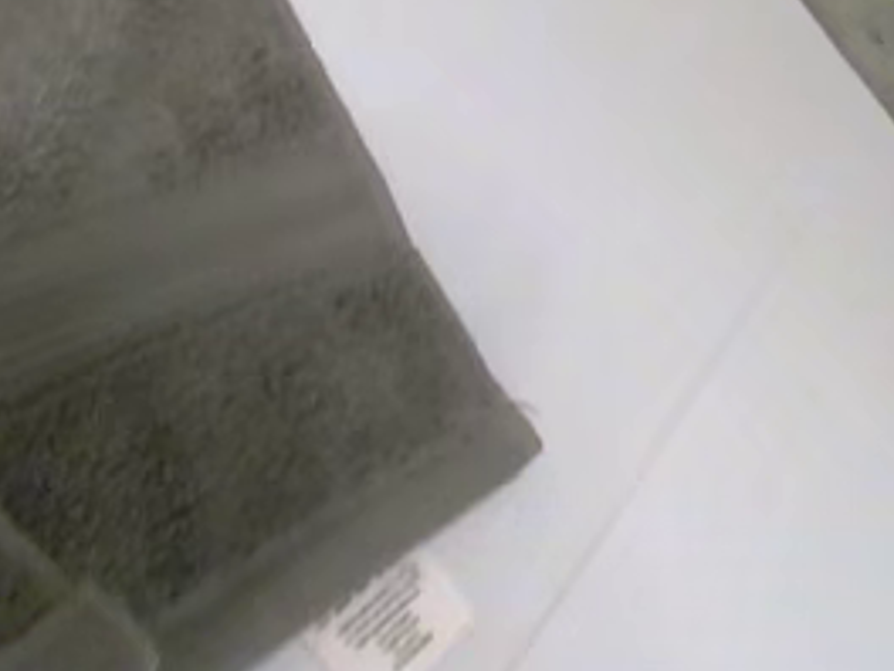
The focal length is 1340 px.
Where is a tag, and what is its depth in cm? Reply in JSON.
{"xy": [391, 638], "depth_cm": 30.3}
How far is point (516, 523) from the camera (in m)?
0.346
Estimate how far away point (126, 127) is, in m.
0.326
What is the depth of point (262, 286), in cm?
33.0
